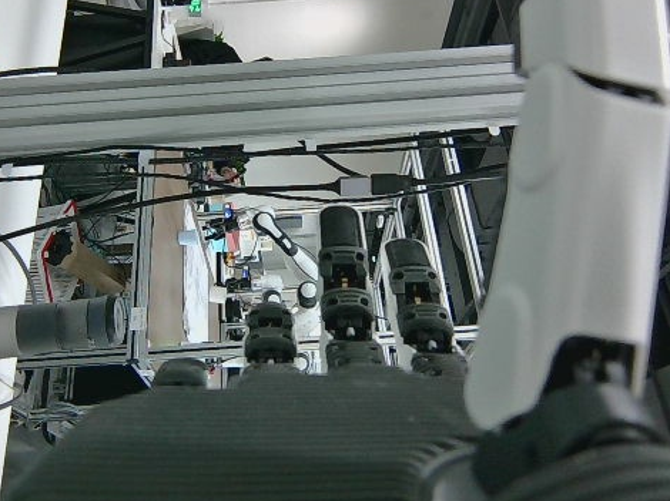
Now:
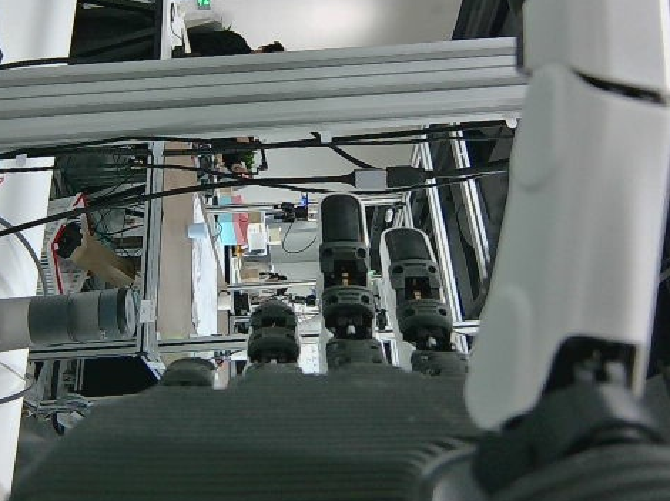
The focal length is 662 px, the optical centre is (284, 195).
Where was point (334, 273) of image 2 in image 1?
moved
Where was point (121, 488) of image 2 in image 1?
on the gripper
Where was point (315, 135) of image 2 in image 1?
[301, 144]
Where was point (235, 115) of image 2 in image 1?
[221, 124]
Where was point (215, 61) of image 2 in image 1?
[201, 71]
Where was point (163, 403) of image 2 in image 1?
on the gripper
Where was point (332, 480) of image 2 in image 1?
on the gripper
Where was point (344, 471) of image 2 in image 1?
on the gripper
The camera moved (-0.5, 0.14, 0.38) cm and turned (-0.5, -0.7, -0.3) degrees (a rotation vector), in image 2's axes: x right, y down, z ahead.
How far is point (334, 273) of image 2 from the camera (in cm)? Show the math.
Match in image 1: it moved, so can't triangulate
Depth: about 21.7 cm
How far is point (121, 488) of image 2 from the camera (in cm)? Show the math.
Match in image 1: it moves with the camera, so can't triangulate
Depth: about 7.4 cm
